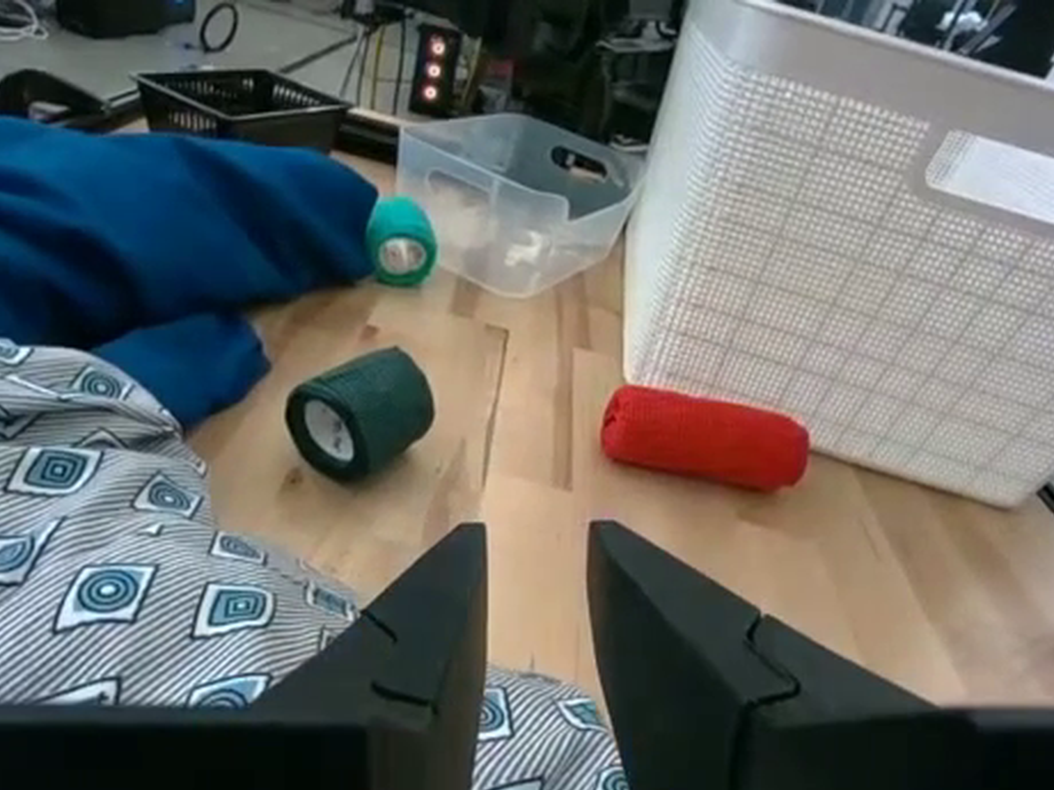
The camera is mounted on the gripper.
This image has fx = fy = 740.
Which side of the image, right or left, is farther from the white tub near (881,301)?
a. left
b. right
-> a.
If I flick the pink-red cylinder near (702,436) sideways toward whichever left-or-right border of the image is closest, does it go left or right?
a. right
b. left
-> a.
